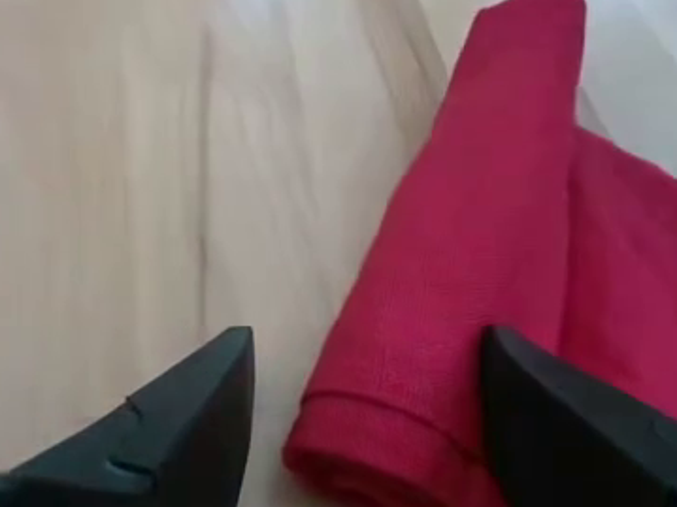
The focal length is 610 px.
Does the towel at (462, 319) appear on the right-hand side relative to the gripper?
yes
